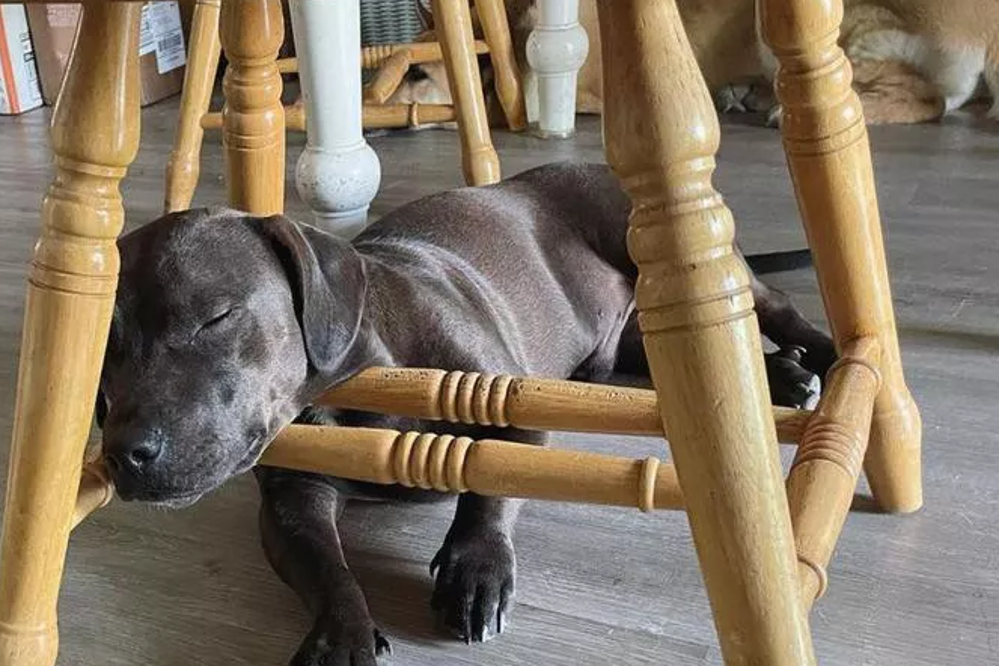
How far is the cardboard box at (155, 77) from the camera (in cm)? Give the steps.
Endpoints: (34, 54), (185, 51)
Actual span ≈ 35.7 cm
Span in the image = √((185 - 34)² + (54 - 51)²) = 151 px
Focal length ≈ 1240 px
Distance = focal length × actual span / span in the image = 1240 × 35.7 / 151 = 293.2 cm
